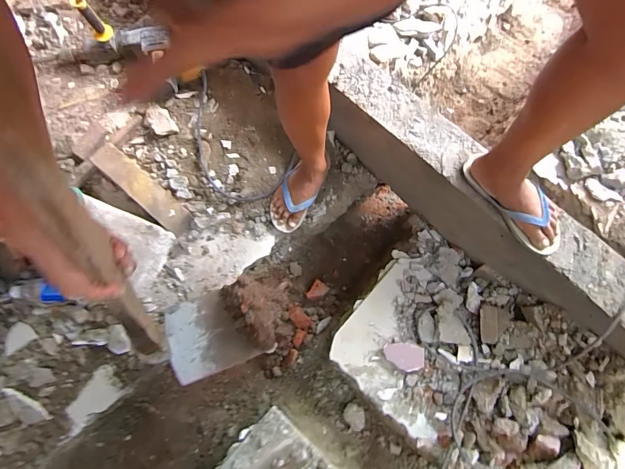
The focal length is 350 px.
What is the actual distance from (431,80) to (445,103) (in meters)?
0.167

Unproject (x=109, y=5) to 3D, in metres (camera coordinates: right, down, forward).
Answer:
(-0.745, -0.842, 1.280)

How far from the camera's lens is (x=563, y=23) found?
1517 mm

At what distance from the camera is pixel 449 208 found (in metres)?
0.892

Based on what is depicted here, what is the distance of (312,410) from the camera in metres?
0.991

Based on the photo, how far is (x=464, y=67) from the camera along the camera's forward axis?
1.428 meters

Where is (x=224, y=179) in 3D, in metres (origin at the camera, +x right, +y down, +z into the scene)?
(-0.259, -0.161, 1.024)

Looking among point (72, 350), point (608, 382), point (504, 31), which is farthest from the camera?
point (504, 31)

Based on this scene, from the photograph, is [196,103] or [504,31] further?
[504,31]

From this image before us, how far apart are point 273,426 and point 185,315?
13.84 inches

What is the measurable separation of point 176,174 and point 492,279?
944 millimetres

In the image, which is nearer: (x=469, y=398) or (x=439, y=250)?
(x=469, y=398)

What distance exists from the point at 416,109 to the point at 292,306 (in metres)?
0.645

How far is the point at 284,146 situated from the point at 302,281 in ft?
1.365

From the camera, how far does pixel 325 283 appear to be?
1089 millimetres

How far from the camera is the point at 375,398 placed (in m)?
0.892

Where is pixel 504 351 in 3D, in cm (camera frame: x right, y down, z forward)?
(47.4, 29.0, 86.1)

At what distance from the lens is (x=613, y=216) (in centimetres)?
100.7

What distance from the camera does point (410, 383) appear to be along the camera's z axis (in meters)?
0.888

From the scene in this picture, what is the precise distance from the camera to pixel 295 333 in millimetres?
1038

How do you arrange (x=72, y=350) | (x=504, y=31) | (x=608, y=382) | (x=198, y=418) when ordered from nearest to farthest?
(x=608, y=382) → (x=72, y=350) → (x=198, y=418) → (x=504, y=31)

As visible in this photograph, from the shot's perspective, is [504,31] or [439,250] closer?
[439,250]

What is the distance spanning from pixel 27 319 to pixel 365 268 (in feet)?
3.053
